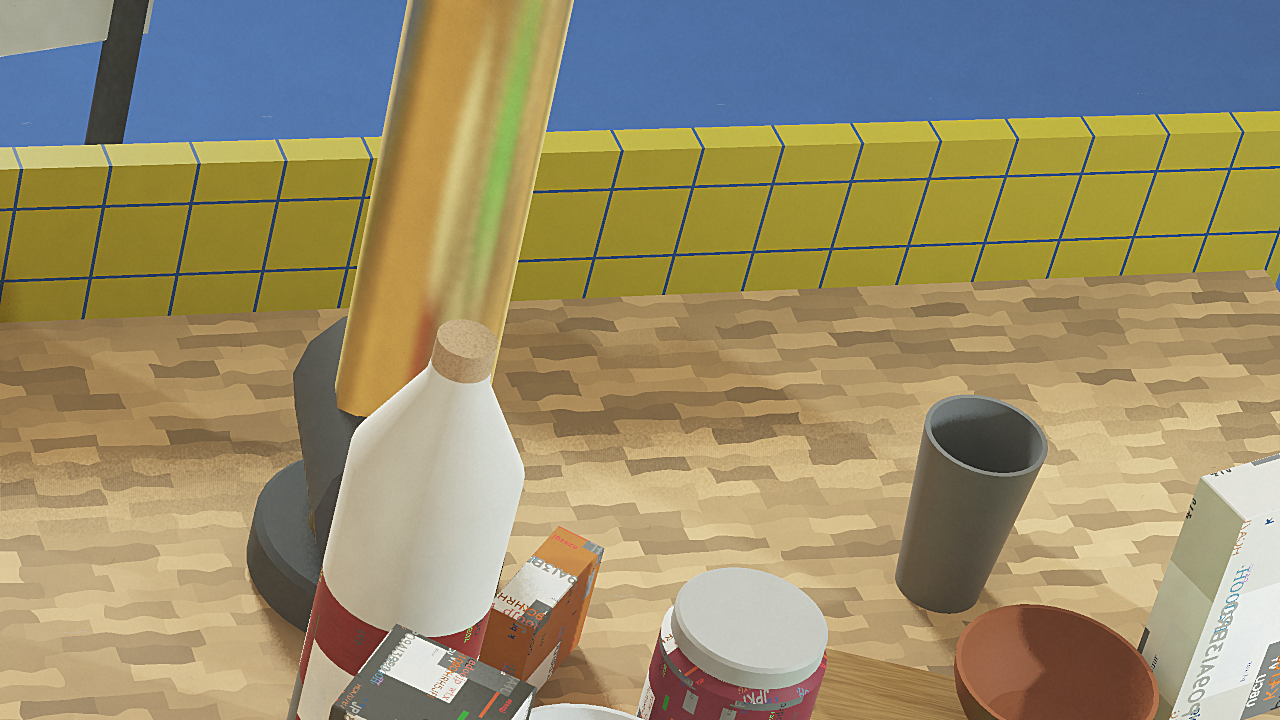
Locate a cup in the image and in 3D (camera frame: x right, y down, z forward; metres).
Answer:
(965, 498), at (0.181, 0.077, 2.773)

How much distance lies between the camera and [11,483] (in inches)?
108.30

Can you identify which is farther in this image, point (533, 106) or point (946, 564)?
point (946, 564)

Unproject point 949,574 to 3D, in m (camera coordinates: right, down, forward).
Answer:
(0.174, 0.121, 2.813)

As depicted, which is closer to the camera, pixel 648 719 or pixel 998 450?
pixel 648 719

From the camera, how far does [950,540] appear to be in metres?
2.796

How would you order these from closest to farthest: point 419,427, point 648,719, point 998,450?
point 419,427
point 648,719
point 998,450

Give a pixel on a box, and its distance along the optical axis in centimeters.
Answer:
[542,609], 265.2 centimeters

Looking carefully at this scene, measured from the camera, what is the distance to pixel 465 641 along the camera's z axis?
250.5 centimetres

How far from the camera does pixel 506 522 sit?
8.097 ft

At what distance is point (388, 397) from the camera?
2630 mm

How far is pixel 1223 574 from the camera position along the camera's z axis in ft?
8.869

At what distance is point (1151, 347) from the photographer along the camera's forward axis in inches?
121.20

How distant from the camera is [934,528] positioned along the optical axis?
2796mm

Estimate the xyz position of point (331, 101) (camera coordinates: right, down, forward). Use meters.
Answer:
(-0.292, -0.244, 4.725)

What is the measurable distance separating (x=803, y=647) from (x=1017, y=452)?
25.7 cm

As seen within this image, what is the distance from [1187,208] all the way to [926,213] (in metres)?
0.181

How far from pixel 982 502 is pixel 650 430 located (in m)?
0.231

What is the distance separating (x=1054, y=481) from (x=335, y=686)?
1.956 ft
